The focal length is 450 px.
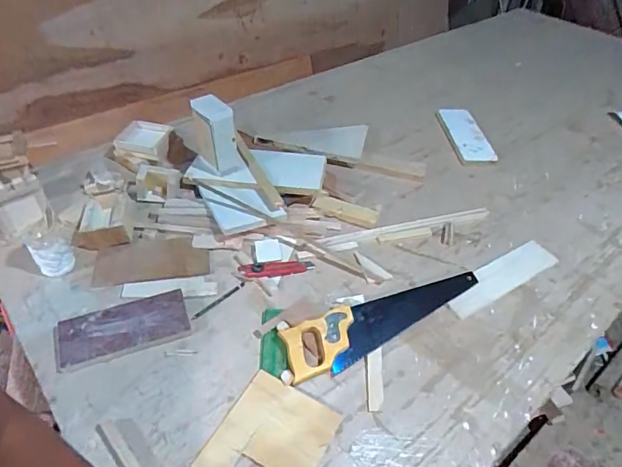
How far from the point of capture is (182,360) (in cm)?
77.4

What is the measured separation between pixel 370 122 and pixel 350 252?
756mm

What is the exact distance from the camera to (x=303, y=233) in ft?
3.212

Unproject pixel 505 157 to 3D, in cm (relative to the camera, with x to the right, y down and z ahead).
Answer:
(55.2, -21.5, 128.4)

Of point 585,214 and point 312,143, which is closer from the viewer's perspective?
point 585,214

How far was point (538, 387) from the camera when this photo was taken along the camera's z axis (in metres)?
0.759

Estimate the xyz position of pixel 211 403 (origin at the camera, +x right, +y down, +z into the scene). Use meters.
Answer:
(-0.158, 0.272, 0.721)

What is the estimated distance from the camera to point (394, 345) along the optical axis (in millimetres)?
802

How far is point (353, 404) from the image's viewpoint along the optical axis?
0.724 meters

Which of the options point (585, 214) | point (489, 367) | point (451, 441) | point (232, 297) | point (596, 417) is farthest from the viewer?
point (596, 417)

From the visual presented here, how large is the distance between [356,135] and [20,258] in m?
0.883

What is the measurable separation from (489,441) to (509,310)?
272 mm

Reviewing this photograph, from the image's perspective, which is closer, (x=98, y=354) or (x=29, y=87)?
(x=98, y=354)

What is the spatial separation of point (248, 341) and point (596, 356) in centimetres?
139.2

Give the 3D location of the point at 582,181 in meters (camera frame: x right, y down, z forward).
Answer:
(0.716, -0.138, 1.190)

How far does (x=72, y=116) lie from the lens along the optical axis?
1575 mm

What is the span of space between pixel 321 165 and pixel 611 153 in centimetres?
88.3

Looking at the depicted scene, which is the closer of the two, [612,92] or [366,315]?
[366,315]

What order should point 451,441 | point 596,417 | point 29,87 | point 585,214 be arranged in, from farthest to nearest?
1. point 29,87
2. point 596,417
3. point 585,214
4. point 451,441

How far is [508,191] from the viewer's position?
1.150 metres

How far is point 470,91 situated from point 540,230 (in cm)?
76.5

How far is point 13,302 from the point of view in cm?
86.8

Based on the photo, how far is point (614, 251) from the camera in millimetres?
1008
